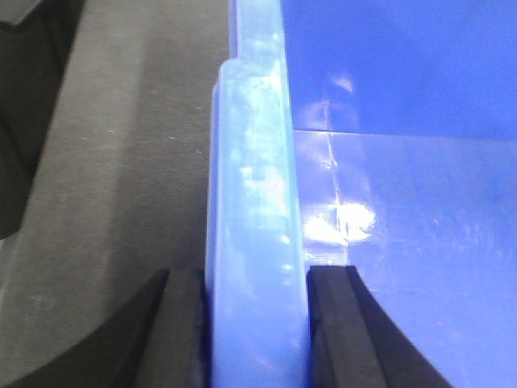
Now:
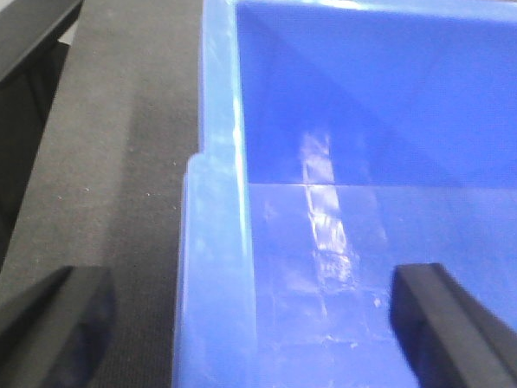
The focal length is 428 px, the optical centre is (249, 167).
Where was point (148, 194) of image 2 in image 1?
[172, 138]
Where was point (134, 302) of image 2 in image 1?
[159, 243]
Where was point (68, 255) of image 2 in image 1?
[93, 195]
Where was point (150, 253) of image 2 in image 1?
[174, 196]
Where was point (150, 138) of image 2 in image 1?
[173, 81]
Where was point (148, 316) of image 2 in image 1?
[173, 256]
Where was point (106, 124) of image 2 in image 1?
[128, 66]
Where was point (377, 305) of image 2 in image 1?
[404, 256]
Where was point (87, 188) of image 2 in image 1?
[110, 130]
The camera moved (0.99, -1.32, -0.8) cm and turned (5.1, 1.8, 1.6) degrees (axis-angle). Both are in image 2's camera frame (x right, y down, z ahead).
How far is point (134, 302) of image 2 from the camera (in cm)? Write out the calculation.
In image 1: (159, 243)
Lens distortion: small
Corrected for the turn = (159, 243) rotated by (-5.1, -1.8, -1.6) degrees = (146, 287)
Parallax in y = 287 - 302 = -15 px
Pixels from centre = 287 - 167 = 120 px
Depth = (focal length * move down - pixels from centre * move ahead) / parallax = (428 * (-1.32) - 120 * (-0.8)) / (-15) = (-564.96 - (-96)) / (-15) = -468.96 / (-15) = 31.3 cm
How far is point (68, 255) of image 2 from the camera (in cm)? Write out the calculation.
In image 1: (93, 195)
Lens distortion: small
Corrected for the turn = (93, 195) rotated by (-5.1, -1.8, -1.6) degrees = (77, 239)
Parallax in y = 239 - 255 = -16 px
Pixels from centre = 239 - 167 = 72 px
Depth = (focal length * move down - pixels from centre * move ahead) / parallax = (428 * (-1.32) - 72 * (-0.8)) / (-16) = (-564.96 - (-57.6)) / (-16) = -507.36 / (-16) = 31.7 cm
